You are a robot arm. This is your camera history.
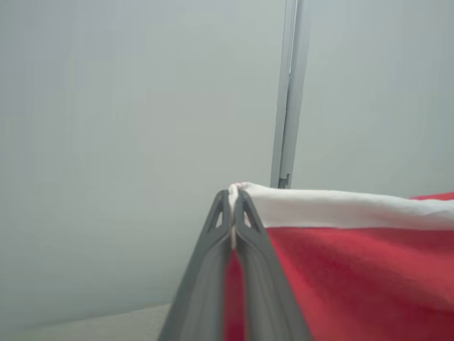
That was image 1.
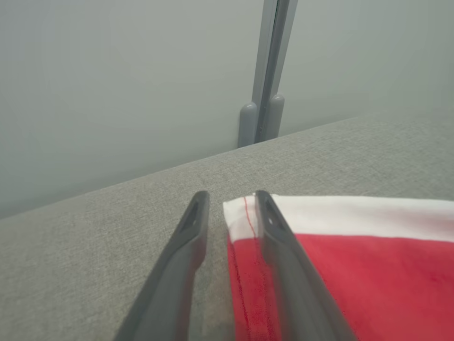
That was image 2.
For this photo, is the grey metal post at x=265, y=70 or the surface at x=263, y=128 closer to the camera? the grey metal post at x=265, y=70
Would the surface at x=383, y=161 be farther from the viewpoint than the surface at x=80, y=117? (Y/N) N
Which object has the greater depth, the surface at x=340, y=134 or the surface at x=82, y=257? the surface at x=340, y=134
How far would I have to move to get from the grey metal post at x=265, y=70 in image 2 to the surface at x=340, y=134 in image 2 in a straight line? about 30.1 cm
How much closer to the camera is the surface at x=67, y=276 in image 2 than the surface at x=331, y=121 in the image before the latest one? 58.0 cm
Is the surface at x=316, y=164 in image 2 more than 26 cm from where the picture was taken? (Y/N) N
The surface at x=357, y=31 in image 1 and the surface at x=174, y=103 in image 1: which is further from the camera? the surface at x=357, y=31 in image 1
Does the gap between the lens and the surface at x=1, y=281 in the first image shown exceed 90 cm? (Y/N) N
